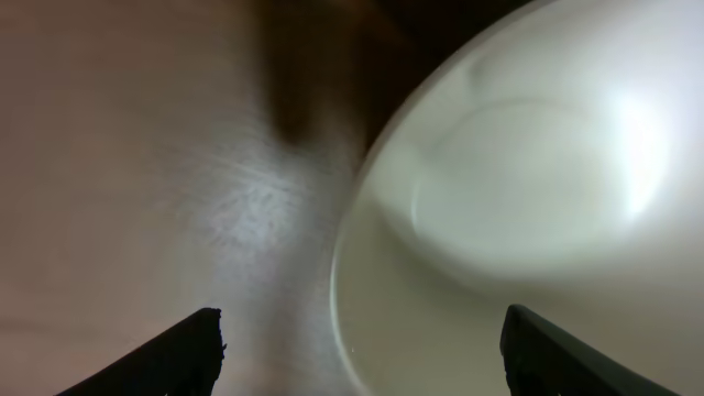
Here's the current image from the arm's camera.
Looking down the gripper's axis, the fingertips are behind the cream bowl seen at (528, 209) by 81 mm.
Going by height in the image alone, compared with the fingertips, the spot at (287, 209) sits higher.
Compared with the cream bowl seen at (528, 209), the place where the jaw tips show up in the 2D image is lower.
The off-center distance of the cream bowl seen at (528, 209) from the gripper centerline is 84 mm right.
